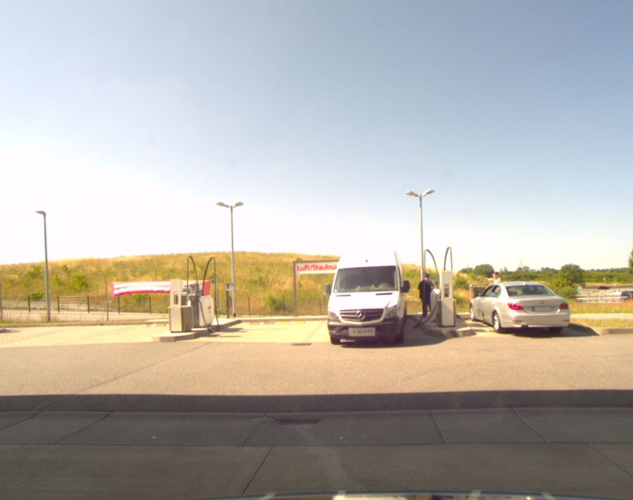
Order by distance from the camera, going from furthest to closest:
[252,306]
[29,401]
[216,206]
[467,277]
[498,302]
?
1. [467,277]
2. [252,306]
3. [216,206]
4. [498,302]
5. [29,401]

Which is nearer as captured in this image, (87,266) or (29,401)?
(29,401)

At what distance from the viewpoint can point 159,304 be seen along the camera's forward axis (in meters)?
38.9

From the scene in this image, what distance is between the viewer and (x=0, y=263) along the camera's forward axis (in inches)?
2215

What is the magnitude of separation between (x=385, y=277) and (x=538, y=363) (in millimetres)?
5133

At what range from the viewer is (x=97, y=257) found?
177 feet

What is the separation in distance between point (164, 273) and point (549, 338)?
4368cm

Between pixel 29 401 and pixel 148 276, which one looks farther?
pixel 148 276

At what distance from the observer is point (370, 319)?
9.54 metres

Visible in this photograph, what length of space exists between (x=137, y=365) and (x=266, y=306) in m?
28.1

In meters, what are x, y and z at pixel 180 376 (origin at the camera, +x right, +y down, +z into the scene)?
(-2.59, 2.46, 7.69)

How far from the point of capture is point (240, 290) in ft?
133

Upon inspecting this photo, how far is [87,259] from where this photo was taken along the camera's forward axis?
5673cm

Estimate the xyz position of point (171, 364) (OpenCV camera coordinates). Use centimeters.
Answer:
(-329, 263, 919)

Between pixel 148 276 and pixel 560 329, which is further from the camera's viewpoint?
pixel 148 276

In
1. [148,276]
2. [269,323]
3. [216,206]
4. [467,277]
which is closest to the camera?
[269,323]

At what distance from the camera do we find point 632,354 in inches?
314

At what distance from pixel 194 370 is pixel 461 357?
5736mm

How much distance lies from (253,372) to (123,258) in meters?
51.8

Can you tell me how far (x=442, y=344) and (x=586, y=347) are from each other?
11.0 ft

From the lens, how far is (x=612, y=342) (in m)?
9.46

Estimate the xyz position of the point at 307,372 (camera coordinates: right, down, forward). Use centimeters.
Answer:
(-14, 243, 777)

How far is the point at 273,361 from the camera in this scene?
9.06m
